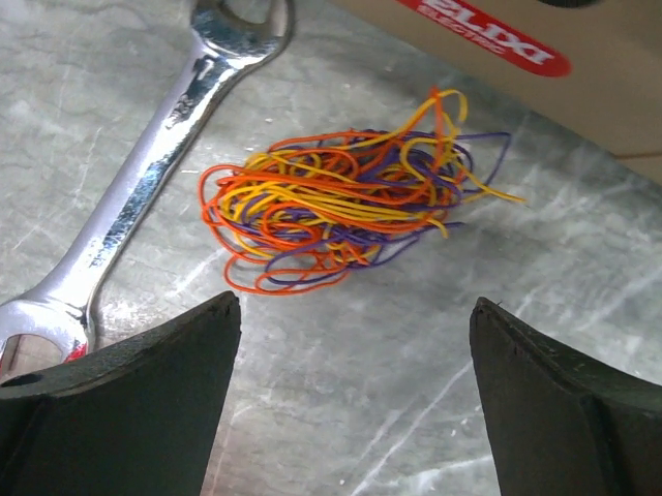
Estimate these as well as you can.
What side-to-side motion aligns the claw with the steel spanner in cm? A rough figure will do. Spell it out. left: fifteen centimetres
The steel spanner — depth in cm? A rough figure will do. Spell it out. twenty-one centimetres
